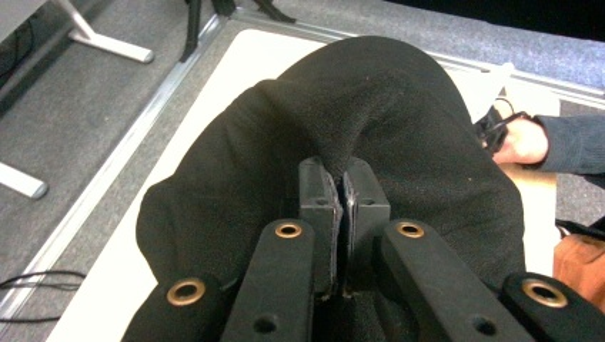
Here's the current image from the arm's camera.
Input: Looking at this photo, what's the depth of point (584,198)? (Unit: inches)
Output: About 41 inches.
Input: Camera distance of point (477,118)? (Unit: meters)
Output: About 0.36 meters.
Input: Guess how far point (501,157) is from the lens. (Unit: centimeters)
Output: About 41 centimeters.
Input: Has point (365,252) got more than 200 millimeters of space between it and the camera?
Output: No.
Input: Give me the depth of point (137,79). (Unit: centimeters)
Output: About 142 centimeters.
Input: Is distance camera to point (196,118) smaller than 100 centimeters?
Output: Yes.
